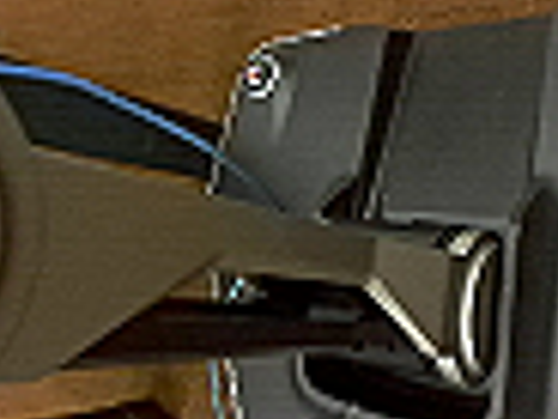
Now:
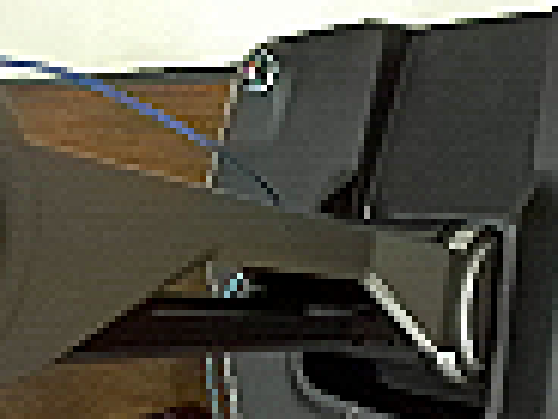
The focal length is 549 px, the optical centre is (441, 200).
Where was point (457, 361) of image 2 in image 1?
[458, 364]
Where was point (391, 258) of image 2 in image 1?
[392, 263]
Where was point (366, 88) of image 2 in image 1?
[367, 93]
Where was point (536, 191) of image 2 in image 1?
[536, 197]
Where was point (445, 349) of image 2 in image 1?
[446, 353]
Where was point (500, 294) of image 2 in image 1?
[501, 299]
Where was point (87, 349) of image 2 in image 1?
[92, 355]
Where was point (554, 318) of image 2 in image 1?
[555, 323]
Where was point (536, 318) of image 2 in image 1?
[537, 323]
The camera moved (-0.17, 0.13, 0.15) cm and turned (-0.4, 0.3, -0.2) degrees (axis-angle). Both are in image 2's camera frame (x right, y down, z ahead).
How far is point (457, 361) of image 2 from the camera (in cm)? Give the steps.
In image 1: (458, 364)
Lens distortion: small
With the camera's turn undone = (458, 364) rotated by (0.4, -0.3, 0.2) degrees = (455, 360)
Shift in x = 455 - 457 = -2 px, too small to triangulate
Depth by eye ≈ 40.9 cm
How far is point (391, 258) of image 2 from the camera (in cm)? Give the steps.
In image 1: (392, 263)
Lens distortion: small
With the camera's turn undone = (392, 263) rotated by (0.4, -0.3, 0.2) degrees = (389, 259)
Shift in x = 389 - 391 = -2 px, too small to triangulate
Depth by eye ≈ 36.2 cm
